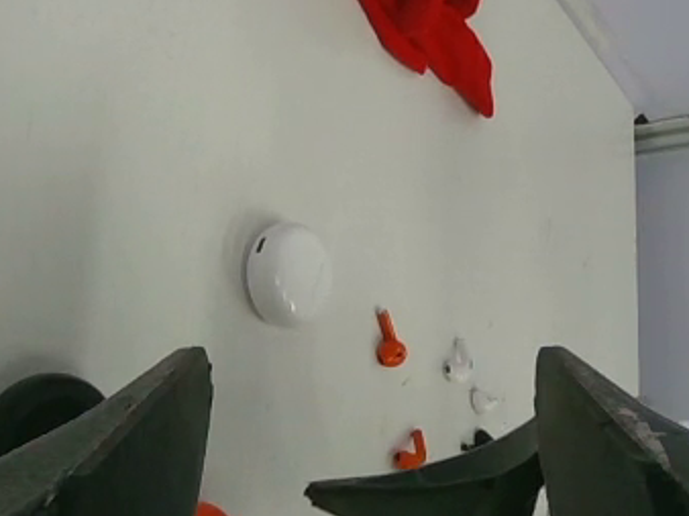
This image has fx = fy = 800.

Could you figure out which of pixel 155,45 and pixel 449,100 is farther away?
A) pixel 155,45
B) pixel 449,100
B

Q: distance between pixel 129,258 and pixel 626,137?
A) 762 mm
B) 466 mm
A

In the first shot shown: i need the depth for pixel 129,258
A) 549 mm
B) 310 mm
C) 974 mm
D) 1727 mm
B

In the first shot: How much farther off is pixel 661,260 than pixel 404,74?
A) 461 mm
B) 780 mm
A

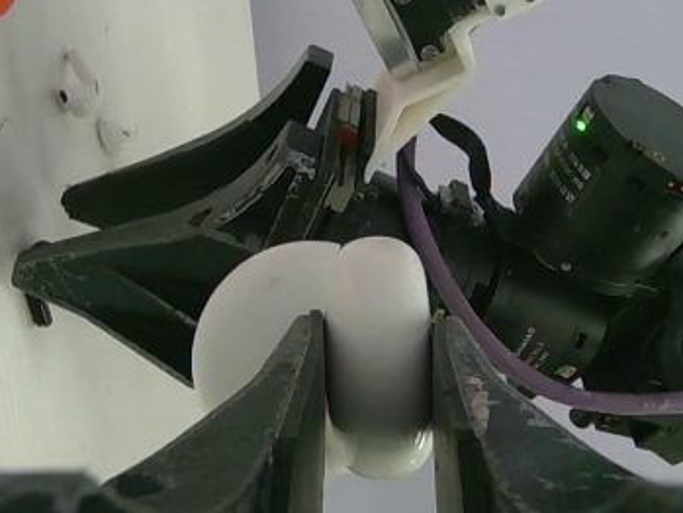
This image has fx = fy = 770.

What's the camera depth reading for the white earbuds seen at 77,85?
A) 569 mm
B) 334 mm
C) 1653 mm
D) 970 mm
B

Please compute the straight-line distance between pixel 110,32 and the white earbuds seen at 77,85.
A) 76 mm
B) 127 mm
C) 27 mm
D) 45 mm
A

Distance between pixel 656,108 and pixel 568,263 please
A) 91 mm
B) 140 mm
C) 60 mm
C

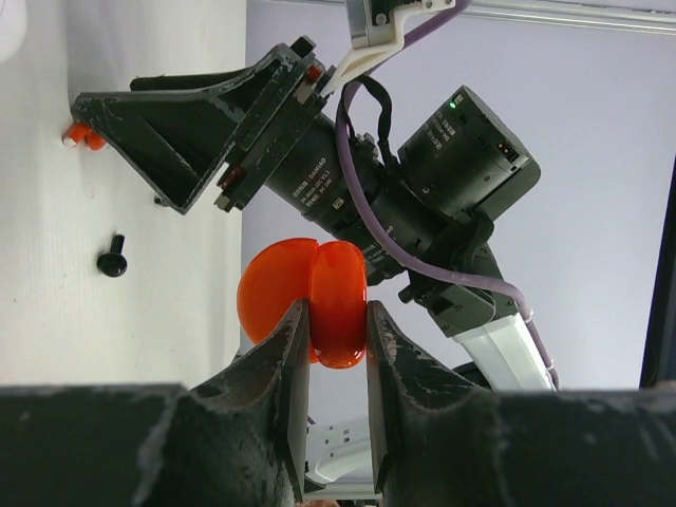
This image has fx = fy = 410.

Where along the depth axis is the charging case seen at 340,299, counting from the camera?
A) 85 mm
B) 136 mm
B

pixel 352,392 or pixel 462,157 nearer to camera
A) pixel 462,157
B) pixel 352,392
A

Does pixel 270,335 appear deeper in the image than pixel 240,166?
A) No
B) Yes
A

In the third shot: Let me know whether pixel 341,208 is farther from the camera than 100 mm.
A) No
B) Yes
B

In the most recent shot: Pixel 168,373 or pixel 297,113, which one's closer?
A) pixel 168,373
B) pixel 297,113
B

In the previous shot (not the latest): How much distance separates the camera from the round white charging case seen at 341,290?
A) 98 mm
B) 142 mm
B

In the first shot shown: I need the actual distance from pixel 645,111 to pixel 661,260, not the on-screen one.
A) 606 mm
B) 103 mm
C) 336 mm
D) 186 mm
D

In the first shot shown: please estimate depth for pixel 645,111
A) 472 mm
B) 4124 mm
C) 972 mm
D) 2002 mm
C

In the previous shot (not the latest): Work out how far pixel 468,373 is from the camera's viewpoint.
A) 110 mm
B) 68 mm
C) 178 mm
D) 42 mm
A

